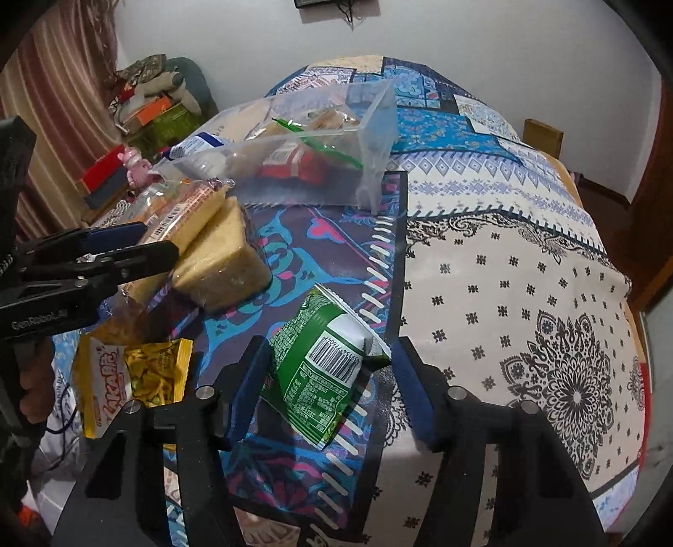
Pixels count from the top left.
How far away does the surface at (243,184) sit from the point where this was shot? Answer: 9 inches
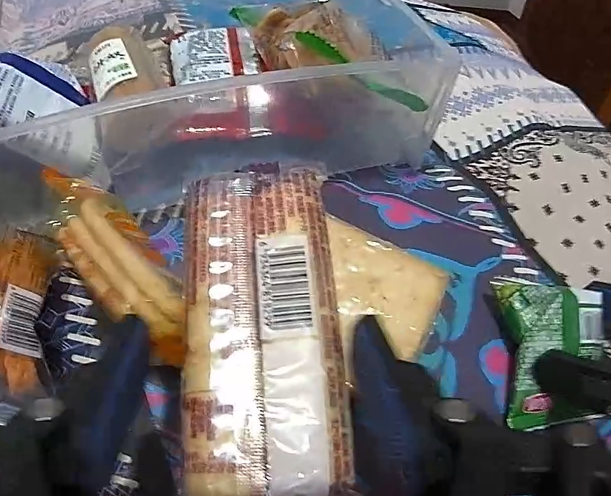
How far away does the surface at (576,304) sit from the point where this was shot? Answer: 6 inches
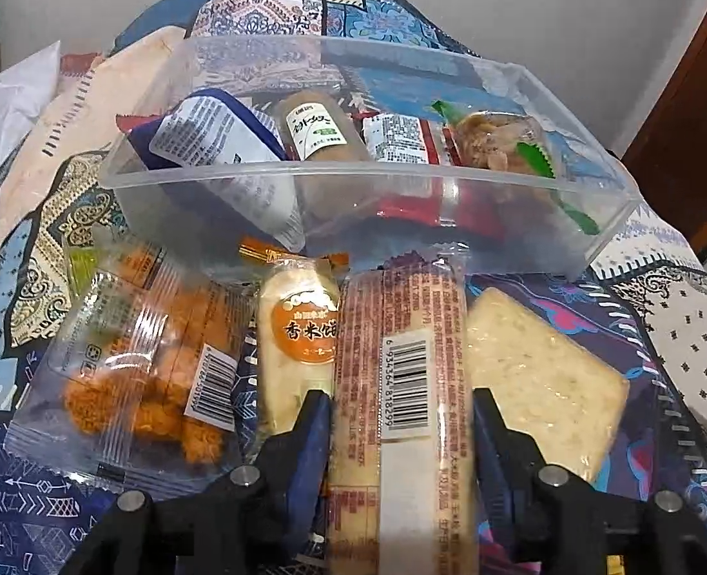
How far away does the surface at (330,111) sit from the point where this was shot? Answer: 9 inches
